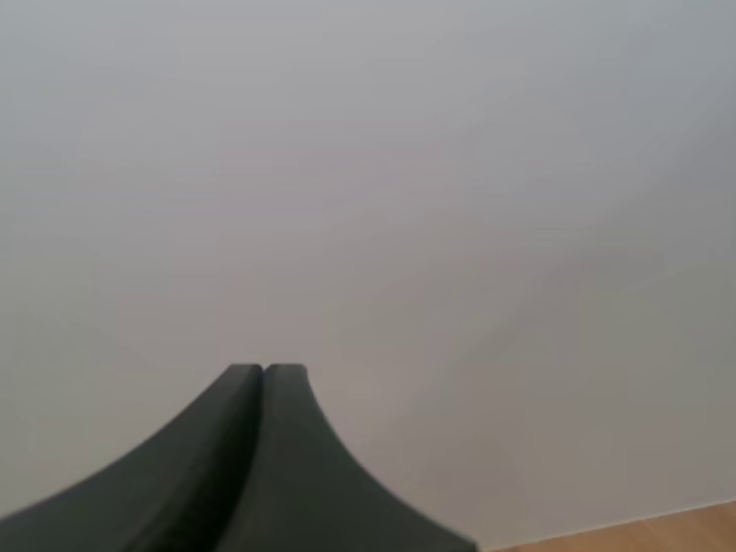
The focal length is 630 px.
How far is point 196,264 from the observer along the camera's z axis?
49.2 cm

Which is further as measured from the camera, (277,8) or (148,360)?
(148,360)

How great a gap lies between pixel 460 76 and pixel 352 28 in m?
0.090

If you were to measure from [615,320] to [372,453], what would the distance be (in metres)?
0.247

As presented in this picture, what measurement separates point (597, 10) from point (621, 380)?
1.068ft

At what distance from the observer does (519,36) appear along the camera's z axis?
1.535 ft

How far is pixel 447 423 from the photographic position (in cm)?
57.5

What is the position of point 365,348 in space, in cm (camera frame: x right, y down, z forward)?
(-0.3, 6.1, 53.9)

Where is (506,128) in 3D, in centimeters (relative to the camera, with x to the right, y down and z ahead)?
(10.9, -11.7, 49.2)

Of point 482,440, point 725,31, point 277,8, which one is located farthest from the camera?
point 482,440

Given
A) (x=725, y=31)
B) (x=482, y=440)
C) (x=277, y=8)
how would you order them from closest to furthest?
(x=277, y=8) < (x=725, y=31) < (x=482, y=440)

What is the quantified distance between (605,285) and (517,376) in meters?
0.111

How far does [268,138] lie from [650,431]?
449 mm

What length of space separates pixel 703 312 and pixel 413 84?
33.9 cm

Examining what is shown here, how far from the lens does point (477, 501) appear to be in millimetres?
607

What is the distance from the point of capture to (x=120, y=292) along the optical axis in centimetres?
49.0

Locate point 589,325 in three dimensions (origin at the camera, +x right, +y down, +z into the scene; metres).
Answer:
(0.195, 0.043, 0.565)

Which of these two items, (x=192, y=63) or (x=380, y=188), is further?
(x=380, y=188)

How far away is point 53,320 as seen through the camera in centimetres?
49.0

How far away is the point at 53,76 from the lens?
42.5 cm

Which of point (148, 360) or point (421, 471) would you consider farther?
point (421, 471)

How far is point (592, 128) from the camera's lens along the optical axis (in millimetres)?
504

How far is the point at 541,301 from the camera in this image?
1.804 feet
